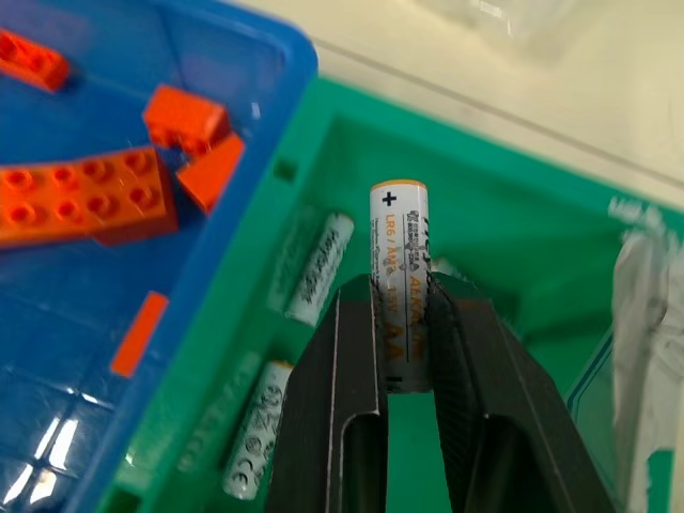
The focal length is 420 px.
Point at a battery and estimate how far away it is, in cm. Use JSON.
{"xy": [400, 283], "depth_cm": 8.8}
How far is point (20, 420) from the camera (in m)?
0.158
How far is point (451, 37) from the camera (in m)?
0.245
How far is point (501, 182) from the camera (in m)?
0.121
